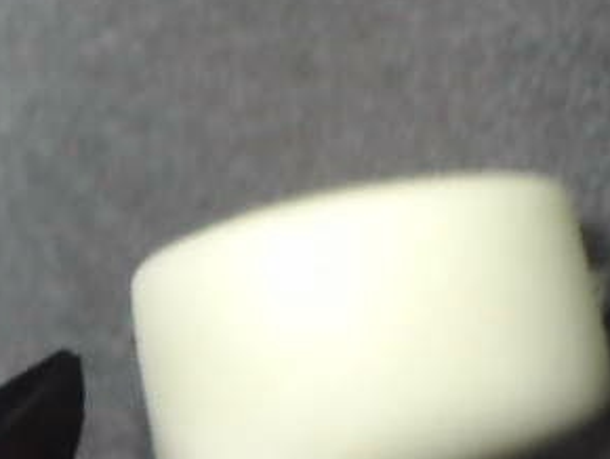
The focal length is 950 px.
Q1. what's the real distance the smooth bun seen at column 373, row 342 to the point at column 285, row 213
[cm] No need to be exact.
A1. Roughly 2cm.

Q2. Depth of the point at column 3, row 238 from the viewer? [cm] No need to be exact.
A2. Somewhere near 15cm.

Q3. Which one is more in the foreground, the smooth bun seen at column 373, row 342 or the point at column 133, row 420?
A3. The smooth bun seen at column 373, row 342, by the look of it.

Q4. I'd like to know which is nearer the camera: the point at column 285, row 213 or the point at column 139, row 424.
A4. The point at column 285, row 213 is nearer the lens.

Q5. Depth estimate for the point at column 438, row 318, please. [cm] No need to be exact.
A5. Estimated at 12cm.

Q6. Compare the depth of the point at column 303, row 26 and the point at column 446, row 312; which is closer to the camera?
A6. The closer one is the point at column 446, row 312.

Q7. What's the as-the-crow-flies distance from the point at column 446, row 312 to the point at column 139, row 424? [cm] No need to be exact.
A7. 6cm

